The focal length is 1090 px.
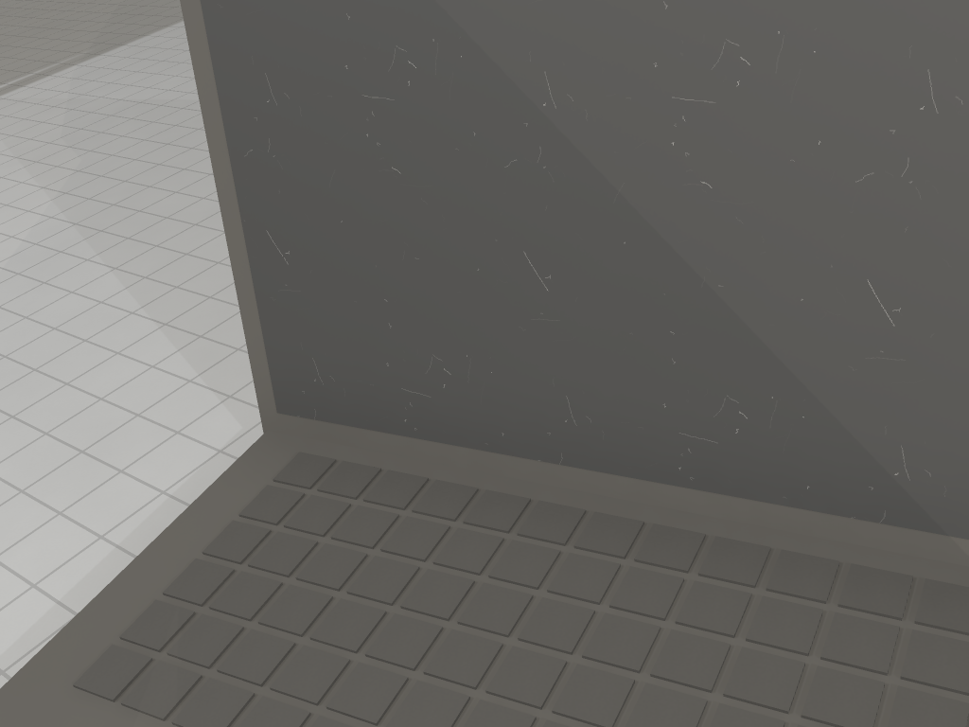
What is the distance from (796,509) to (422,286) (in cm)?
13.0

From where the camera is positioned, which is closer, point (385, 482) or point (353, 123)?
point (353, 123)

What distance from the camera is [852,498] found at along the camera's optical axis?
29.9 cm

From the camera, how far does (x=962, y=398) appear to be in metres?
0.273

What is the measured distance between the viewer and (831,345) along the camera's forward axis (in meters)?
0.284

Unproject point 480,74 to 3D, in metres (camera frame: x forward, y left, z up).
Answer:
(0.302, 0.001, 0.080)

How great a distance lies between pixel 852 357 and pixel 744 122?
0.067m

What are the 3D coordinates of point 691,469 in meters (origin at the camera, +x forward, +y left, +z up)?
(0.320, -0.061, -0.031)

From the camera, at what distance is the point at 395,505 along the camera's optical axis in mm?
352

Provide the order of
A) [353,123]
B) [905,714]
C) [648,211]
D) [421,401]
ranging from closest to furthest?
[905,714] → [648,211] → [353,123] → [421,401]

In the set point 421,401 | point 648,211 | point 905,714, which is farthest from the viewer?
point 421,401

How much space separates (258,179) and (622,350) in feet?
0.439

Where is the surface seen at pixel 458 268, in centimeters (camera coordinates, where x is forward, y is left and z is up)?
(33.2, 0.8, 2.9)

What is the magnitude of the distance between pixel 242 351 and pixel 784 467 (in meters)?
0.264

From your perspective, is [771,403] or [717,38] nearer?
[717,38]

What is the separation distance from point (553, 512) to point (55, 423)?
237mm

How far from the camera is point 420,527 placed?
34.1 centimetres

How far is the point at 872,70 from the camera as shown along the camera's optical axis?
0.829 feet

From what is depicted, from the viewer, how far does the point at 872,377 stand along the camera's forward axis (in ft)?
0.925

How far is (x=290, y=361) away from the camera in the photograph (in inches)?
15.08

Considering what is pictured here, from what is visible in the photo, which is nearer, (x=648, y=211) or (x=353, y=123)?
(x=648, y=211)

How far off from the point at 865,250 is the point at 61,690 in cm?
24.9

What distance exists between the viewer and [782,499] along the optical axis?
0.309 meters
